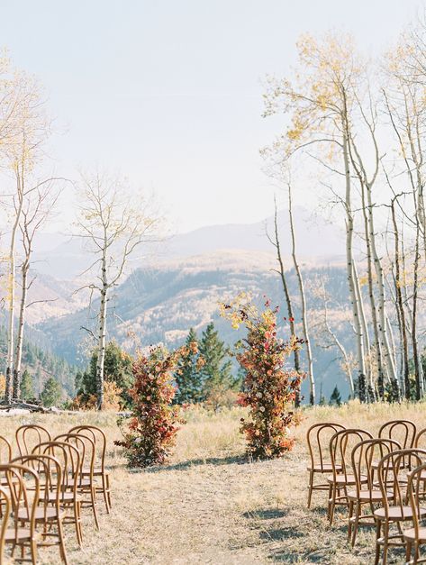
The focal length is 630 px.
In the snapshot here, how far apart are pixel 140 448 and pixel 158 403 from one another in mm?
953

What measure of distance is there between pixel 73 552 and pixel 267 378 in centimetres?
651

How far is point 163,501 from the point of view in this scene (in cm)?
914

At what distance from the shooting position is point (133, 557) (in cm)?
653

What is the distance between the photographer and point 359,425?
13.2 meters

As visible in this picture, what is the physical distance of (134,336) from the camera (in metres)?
16.1

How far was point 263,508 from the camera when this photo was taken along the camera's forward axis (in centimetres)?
841

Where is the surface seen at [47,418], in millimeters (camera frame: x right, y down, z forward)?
(-4900, 4021, 18609)

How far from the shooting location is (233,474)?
1103 cm

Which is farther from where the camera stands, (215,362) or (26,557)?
(215,362)

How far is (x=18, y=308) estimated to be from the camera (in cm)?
2331

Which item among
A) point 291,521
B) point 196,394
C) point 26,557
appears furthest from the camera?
point 196,394

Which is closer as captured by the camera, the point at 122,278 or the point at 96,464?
the point at 96,464

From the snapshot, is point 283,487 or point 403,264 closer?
point 283,487

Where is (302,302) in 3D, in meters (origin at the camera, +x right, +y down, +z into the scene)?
(3.40, 0.76, 23.98)

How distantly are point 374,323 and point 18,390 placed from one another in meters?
13.9

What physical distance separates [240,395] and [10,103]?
9792mm

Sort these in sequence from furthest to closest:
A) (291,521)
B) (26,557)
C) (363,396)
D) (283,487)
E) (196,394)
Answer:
(196,394) → (363,396) → (283,487) → (291,521) → (26,557)

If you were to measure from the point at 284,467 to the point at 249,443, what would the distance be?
1.38 m

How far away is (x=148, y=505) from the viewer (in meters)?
8.91

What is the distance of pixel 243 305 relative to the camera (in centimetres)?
1367

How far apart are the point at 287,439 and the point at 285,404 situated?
0.69 meters

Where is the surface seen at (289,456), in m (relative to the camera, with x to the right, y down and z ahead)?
(1.50, 3.41, 12.34)
